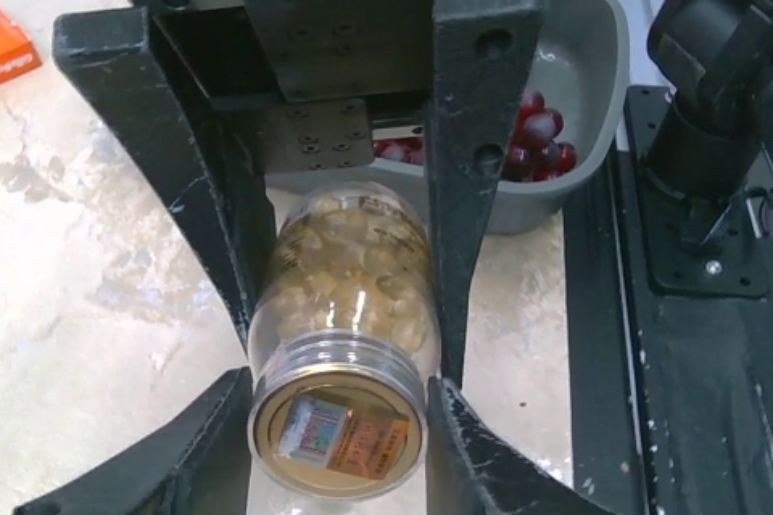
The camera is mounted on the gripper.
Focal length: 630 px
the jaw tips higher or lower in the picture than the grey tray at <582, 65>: lower
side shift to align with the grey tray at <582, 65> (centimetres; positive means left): -17.6
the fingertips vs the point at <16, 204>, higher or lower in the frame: lower
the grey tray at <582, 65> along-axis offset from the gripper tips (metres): 0.387
